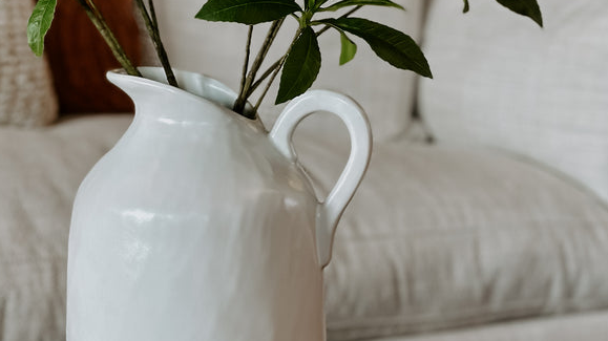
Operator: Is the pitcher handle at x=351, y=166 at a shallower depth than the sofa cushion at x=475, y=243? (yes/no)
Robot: Yes.
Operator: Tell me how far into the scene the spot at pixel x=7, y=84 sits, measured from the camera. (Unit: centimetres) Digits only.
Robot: 204
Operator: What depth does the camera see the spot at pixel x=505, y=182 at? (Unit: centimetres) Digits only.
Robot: 201
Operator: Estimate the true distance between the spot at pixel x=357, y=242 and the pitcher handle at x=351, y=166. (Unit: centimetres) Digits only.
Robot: 74
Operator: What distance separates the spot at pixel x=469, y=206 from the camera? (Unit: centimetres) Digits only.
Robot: 194
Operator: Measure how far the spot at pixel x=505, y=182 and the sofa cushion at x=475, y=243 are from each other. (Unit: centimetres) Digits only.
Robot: 12
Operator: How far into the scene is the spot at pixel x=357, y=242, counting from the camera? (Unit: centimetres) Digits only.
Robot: 185
